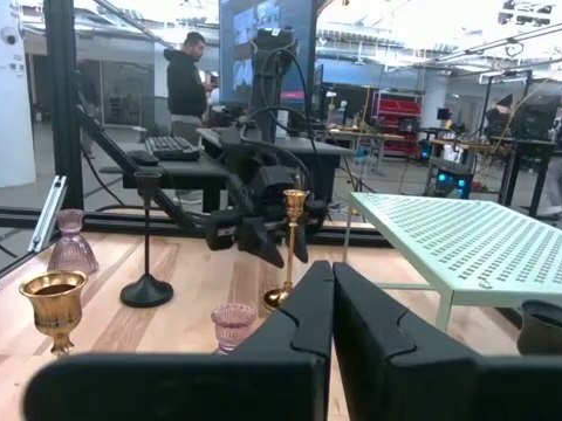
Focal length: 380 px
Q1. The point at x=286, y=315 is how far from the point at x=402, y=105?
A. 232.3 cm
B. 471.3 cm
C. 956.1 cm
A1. B

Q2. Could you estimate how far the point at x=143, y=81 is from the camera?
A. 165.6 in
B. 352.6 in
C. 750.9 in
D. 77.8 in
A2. A

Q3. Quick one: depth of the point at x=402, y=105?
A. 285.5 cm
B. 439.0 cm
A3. B

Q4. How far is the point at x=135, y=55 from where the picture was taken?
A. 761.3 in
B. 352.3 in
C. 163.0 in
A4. C

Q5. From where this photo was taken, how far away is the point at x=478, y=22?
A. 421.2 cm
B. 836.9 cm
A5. A

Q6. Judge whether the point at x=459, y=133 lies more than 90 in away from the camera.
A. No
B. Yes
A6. B

